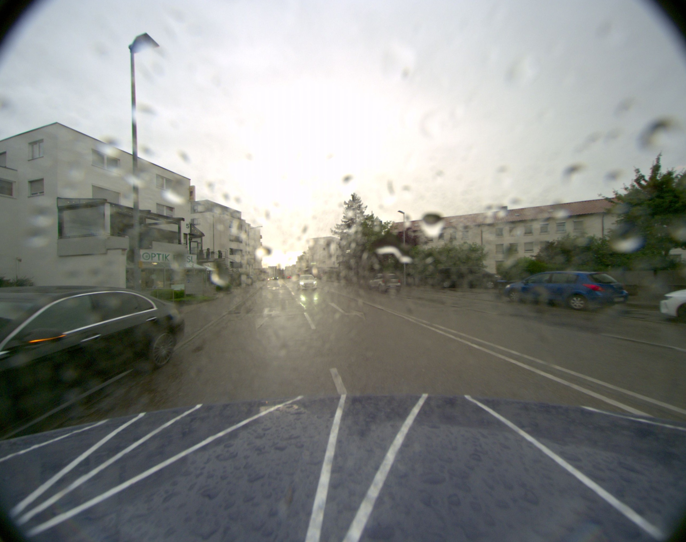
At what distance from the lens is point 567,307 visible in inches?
416

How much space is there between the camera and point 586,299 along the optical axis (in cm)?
907

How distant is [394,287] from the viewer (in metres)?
17.5

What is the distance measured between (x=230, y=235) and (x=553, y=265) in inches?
2035

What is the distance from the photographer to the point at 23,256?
18934 millimetres

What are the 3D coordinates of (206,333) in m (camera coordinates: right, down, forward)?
(-4.25, 1.83, 7.43)

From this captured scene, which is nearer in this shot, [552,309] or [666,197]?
[552,309]

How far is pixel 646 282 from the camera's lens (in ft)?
55.8

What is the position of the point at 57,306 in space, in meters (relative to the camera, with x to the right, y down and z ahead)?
(-3.43, 0.40, 2.88)

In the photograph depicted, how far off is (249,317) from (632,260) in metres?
26.4

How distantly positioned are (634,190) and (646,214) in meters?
3.16

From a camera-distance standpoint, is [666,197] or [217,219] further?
[217,219]

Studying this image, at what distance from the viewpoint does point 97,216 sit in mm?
19822

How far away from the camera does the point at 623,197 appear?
67.9 ft

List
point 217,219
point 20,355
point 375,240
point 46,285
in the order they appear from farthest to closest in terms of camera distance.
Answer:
point 217,219 → point 375,240 → point 46,285 → point 20,355

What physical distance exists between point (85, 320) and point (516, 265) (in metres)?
26.2

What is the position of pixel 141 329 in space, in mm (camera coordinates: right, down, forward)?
(-3208, 875, 3813)

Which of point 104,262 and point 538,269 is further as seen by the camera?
point 538,269

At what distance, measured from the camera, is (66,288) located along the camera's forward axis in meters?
17.5

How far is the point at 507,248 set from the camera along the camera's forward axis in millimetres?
37995

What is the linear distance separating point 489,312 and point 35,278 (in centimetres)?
3078

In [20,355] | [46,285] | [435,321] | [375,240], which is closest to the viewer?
[20,355]

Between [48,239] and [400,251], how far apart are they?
32.1 metres
